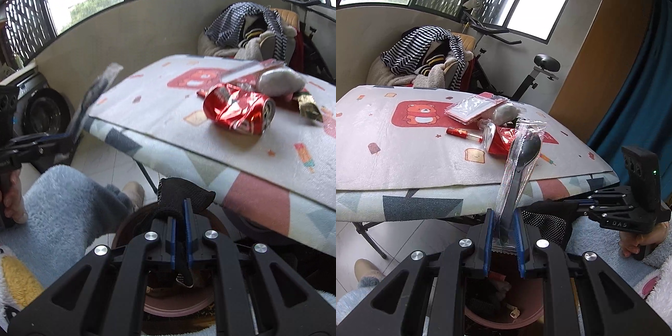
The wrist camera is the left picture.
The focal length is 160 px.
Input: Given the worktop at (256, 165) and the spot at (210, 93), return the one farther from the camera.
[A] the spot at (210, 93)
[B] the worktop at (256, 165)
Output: A
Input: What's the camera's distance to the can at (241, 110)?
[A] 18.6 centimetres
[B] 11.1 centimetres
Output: A
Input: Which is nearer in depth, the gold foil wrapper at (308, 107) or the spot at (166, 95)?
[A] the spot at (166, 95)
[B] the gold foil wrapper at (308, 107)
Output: B
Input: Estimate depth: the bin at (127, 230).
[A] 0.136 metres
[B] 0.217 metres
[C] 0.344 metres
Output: C
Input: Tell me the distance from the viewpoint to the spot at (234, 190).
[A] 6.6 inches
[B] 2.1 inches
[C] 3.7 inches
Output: A
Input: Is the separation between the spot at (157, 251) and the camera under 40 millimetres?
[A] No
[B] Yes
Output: A
